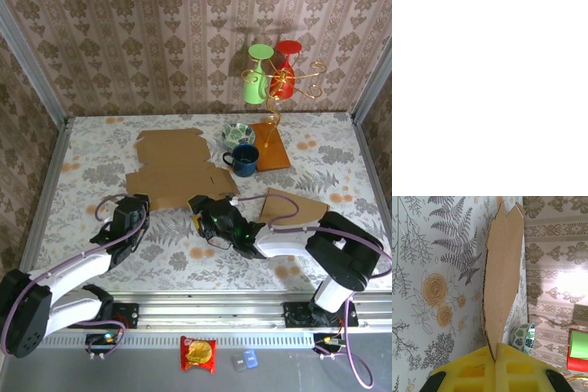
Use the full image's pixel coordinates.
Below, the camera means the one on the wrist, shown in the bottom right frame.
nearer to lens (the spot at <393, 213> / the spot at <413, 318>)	the spot at <393, 213>
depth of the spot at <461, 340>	260 millimeters
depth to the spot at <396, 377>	165 millimeters
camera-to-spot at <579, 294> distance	523 millimeters
